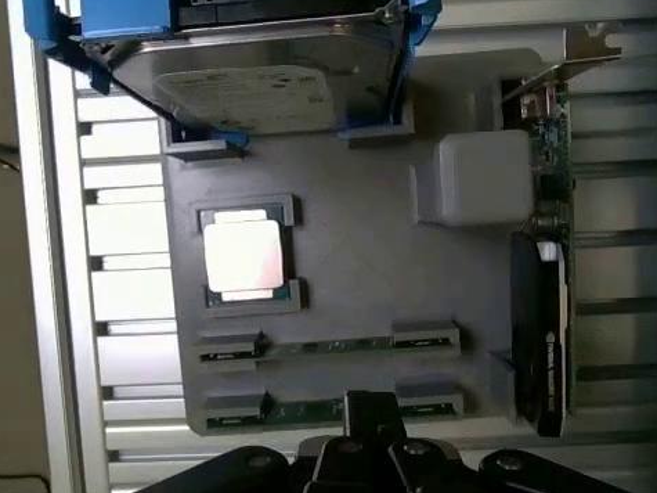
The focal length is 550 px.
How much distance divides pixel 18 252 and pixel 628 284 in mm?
1220

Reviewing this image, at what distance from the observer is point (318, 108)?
25.0cm

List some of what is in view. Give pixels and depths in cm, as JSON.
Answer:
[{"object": "tray", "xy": [357, 281], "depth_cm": 31.0}]

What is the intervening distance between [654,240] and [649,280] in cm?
2.3

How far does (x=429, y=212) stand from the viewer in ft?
0.840

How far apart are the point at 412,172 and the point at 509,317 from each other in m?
0.098

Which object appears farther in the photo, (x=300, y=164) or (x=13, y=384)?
(x=13, y=384)

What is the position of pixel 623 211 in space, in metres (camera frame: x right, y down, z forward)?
(0.170, -0.020, 0.313)

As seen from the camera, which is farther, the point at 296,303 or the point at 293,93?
the point at 296,303

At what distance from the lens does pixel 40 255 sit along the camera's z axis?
1.055ft

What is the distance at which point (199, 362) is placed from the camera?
292mm

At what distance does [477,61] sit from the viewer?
302 millimetres

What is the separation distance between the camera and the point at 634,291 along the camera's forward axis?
315 mm

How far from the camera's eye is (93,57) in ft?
0.567

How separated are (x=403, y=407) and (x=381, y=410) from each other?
166mm

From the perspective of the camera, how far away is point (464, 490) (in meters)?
0.090

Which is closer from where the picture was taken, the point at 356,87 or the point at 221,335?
the point at 356,87

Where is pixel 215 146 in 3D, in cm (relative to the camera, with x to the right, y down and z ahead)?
(-5.6, -5.0, 27.2)
